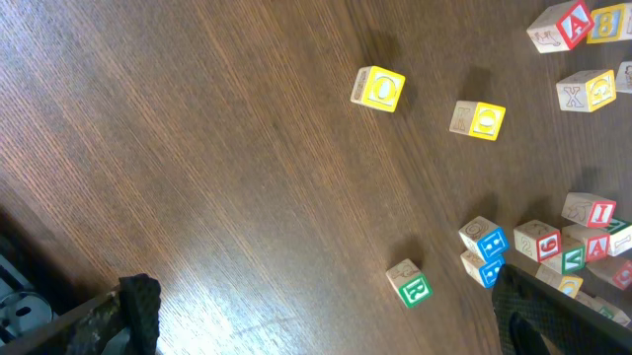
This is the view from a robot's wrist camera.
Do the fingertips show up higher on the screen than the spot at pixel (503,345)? Yes.
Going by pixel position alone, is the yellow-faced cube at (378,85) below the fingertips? No.
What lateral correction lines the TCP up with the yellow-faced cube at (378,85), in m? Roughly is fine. Right: 0.05 m.
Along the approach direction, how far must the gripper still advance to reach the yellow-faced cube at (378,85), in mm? 193 mm.
